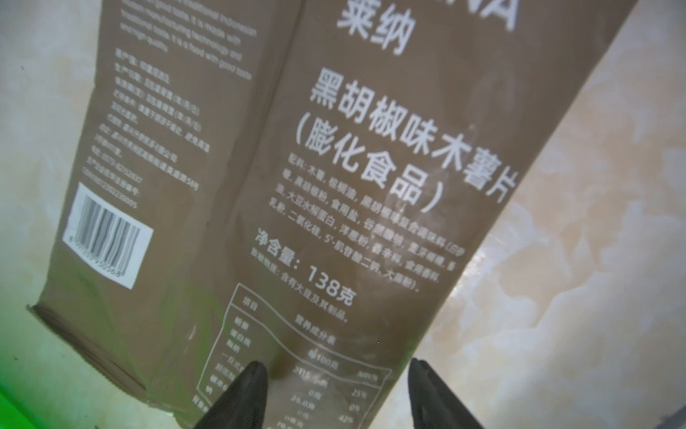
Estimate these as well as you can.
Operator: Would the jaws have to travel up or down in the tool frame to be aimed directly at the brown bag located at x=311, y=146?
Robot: up
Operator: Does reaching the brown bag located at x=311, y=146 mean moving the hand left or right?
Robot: left
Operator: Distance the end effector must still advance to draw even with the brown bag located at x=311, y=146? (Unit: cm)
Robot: 2
